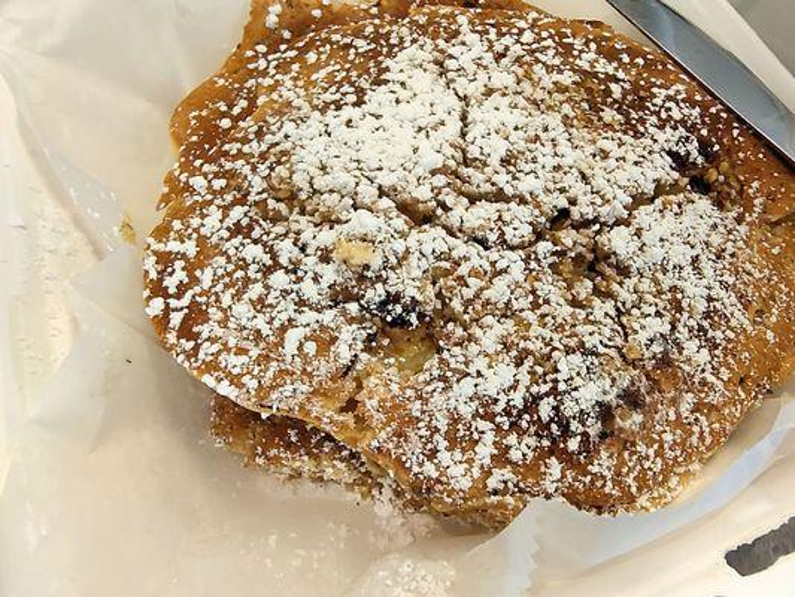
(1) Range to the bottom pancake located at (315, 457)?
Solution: 328 mm.
